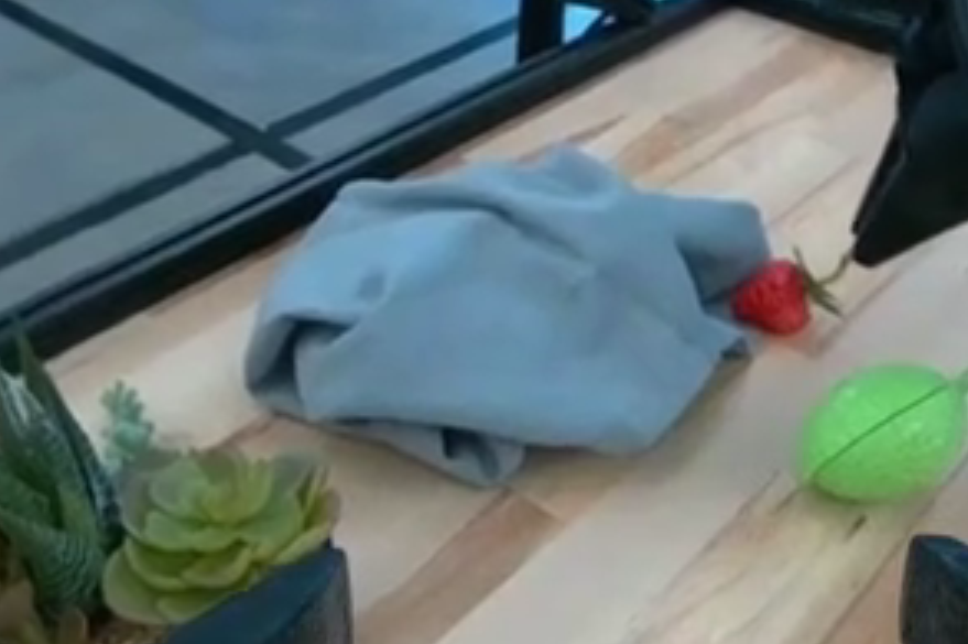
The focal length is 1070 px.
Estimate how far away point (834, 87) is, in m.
0.69
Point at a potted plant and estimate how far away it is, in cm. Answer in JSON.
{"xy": [61, 546], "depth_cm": 27.0}
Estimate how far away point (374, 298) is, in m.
0.41
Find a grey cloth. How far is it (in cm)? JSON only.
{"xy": [493, 322], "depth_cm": 41.3}
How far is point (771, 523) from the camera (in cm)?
40.5
